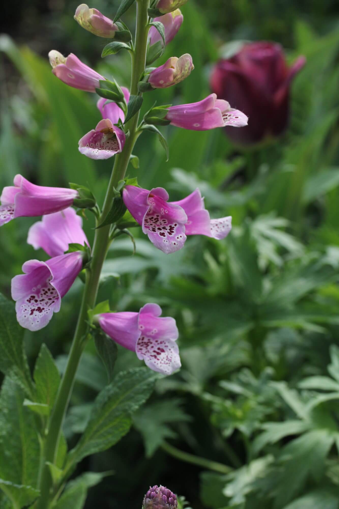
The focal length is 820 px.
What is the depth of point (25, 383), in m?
0.456
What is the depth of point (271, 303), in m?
0.654
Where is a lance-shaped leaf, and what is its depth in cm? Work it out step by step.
Pixel: (114, 411)
Opposite edges: (71, 463), (146, 368)
Size in the image = √((146 - 71)² + (463 - 368)²) = 121 px
Physical size ≈ 6.7 cm
Depth = focal length × physical size / size in the image = 820 × 6.7 / 121 = 45.4 cm
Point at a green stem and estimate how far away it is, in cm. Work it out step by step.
Pixel: (195, 459)
Opposite edges: (161, 447), (231, 471)
Size in the image = √((231 - 161)² + (471 - 447)²) = 74 px
Physical size ≈ 5.7 cm
Depth = focal length × physical size / size in the image = 820 × 5.7 / 74 = 63.2 cm
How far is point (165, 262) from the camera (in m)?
0.694
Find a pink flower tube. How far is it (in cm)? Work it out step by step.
Pixel: (145, 336)
Opposite edges: (103, 313), (179, 357)
Size in the image = √((179 - 103)² + (357 - 313)²) = 88 px
Physical size ≈ 4.4 cm
Depth = focal length × physical size / size in the image = 820 × 4.4 / 88 = 41.0 cm
